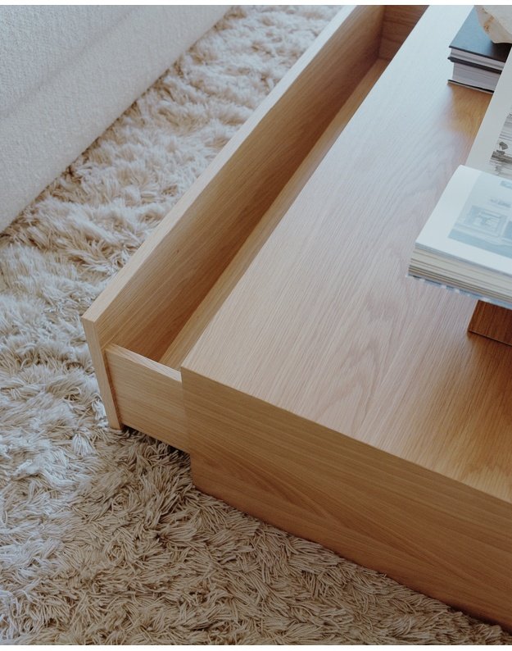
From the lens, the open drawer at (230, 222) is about 1651 mm away.
